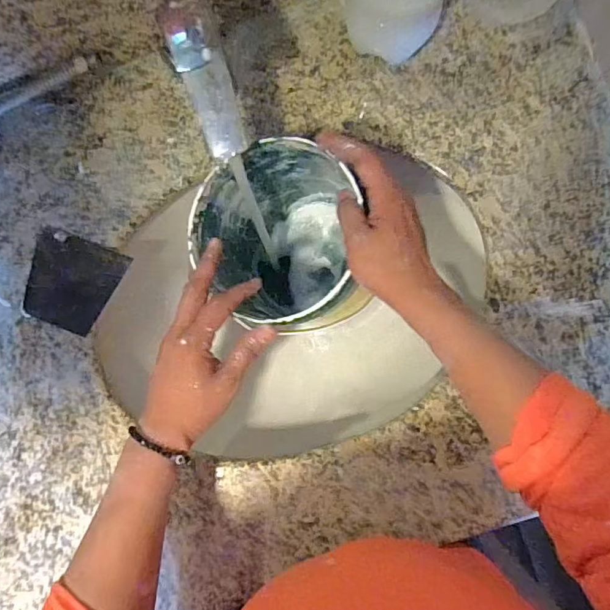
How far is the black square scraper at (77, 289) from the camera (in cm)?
52.8
